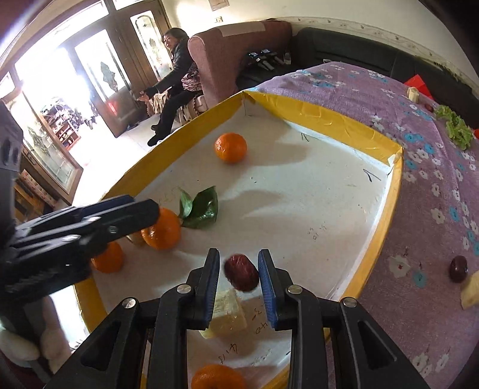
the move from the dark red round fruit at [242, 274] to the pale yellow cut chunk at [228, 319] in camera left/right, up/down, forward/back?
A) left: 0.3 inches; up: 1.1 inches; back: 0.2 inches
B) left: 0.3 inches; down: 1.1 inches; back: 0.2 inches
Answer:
B
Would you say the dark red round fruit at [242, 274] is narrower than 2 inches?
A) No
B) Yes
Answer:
B
